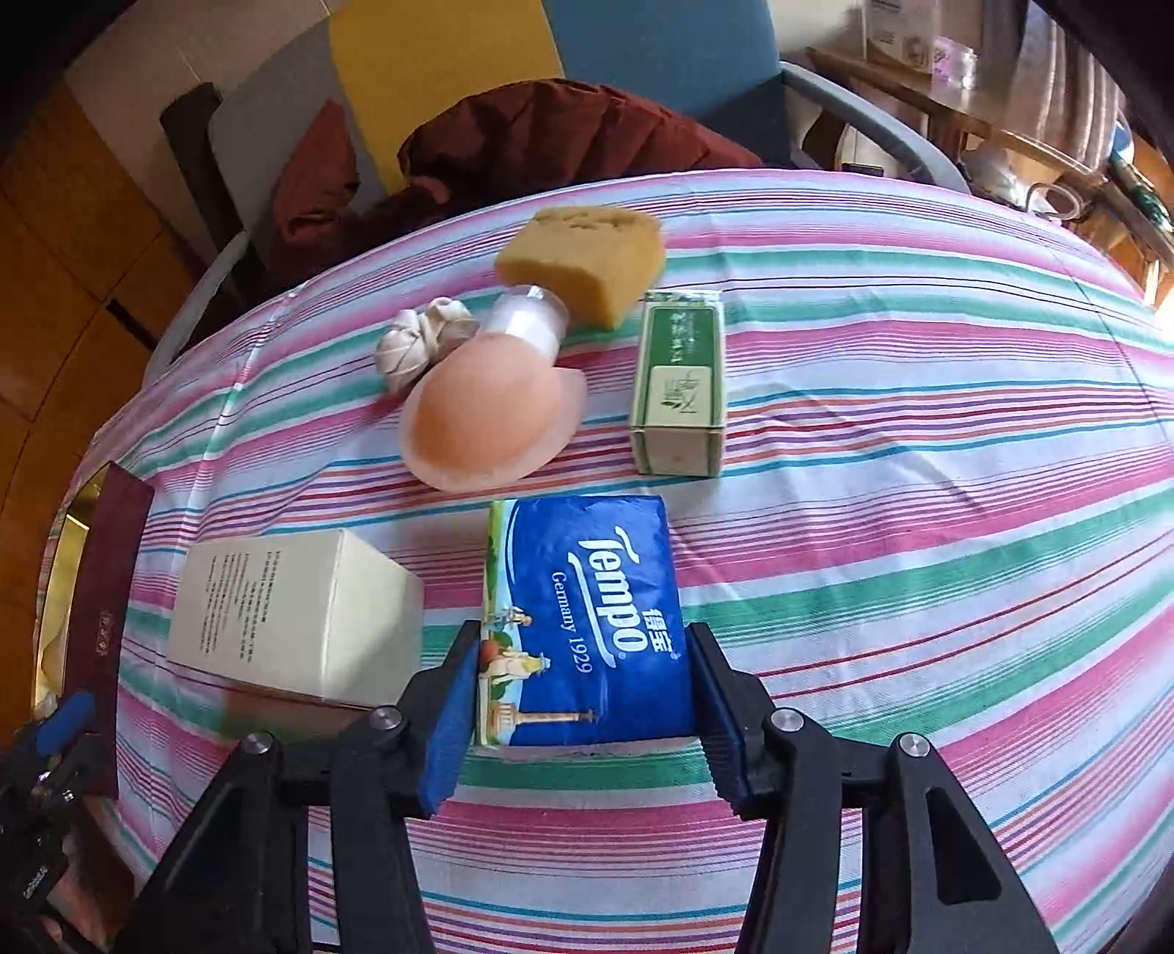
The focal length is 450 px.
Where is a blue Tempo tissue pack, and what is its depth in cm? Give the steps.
Pixel: (587, 616)
Opposite edges: (484, 623), (681, 617)
Size in the image = √((681 - 484)² + (623 - 617)²) = 197 px
Real size ≈ 4.8 cm
Depth = focal length · real size / size in the image = 450 · 4.8 / 197 = 11.0 cm
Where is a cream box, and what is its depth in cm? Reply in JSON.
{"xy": [292, 616], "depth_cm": 10.7}
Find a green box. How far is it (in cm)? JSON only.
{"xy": [677, 383], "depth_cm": 14.2}
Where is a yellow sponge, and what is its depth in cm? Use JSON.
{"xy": [587, 257], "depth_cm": 17.2}
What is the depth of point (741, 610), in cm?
13.6
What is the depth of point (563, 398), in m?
0.160
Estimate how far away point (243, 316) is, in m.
0.335
